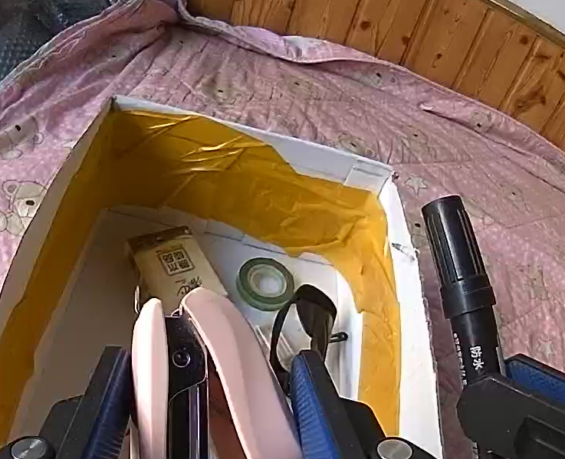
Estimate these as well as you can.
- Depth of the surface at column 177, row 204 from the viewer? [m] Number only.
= 0.393
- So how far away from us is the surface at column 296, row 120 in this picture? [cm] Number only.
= 56.9
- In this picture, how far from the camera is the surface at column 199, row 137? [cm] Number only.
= 34.5
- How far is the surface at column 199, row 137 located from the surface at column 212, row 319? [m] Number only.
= 0.256
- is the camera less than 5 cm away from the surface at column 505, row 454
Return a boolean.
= false
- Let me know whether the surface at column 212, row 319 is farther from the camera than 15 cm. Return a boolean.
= false
